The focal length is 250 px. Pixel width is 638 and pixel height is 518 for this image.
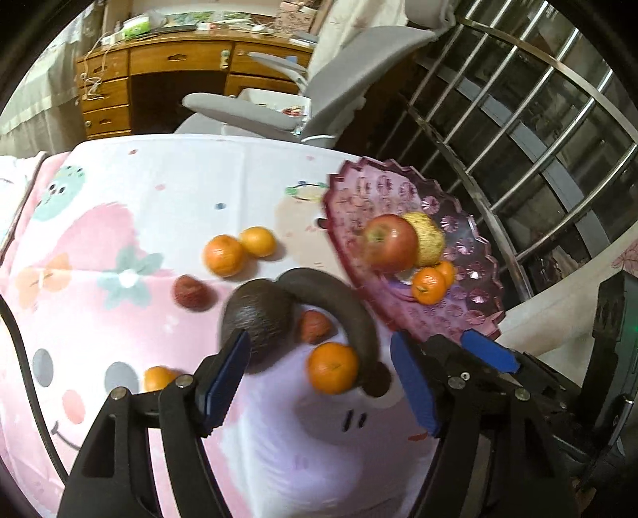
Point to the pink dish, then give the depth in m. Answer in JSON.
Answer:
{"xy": [474, 314], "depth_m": 0.263}

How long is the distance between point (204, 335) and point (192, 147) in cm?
28.0

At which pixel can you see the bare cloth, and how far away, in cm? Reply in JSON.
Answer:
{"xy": [167, 199], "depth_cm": 25.0}

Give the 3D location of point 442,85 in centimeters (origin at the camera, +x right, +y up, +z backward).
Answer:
(35.3, 52.6, -48.4)

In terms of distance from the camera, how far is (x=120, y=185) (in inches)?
9.19

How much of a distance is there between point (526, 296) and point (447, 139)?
422 mm

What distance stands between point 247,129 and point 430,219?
362 millimetres

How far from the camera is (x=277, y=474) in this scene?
6.11 inches

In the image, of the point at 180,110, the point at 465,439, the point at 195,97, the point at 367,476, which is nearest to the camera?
the point at 465,439

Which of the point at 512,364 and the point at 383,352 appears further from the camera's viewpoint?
the point at 383,352

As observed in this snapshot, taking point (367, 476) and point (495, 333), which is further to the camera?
point (495, 333)

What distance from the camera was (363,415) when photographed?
0.675 ft

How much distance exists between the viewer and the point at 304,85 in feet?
2.402

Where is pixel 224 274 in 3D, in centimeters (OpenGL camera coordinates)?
(-8.6, -0.4, -21.5)

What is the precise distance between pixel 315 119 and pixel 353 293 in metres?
0.426

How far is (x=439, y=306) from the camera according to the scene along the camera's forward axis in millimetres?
287

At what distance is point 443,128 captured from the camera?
0.517 meters

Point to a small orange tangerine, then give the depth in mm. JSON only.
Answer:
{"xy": [333, 367], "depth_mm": 187}

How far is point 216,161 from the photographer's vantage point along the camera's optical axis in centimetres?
30.3

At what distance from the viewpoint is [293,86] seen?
83.7cm
